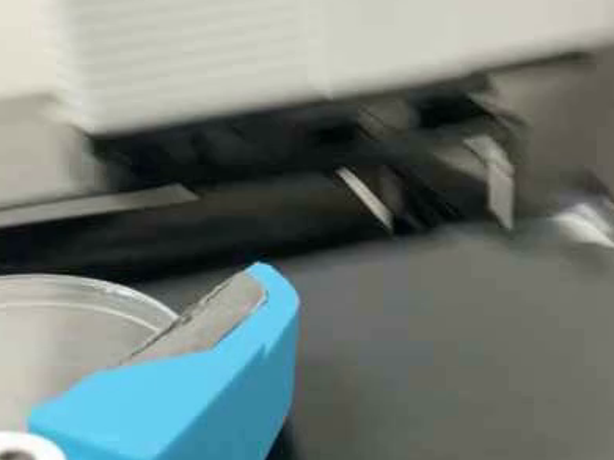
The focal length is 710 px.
How much deeper does the spot at pixel (14, 32) sit in the image than the spot at pixel (19, 138), in mm? Leave out the unit.
487
Which is further off, the spot at pixel (159, 190) or the spot at pixel (184, 94)?
spot at pixel (159, 190)
Quick one: depth of the spot at pixel (27, 107), in mm? Leave out the unit.
849
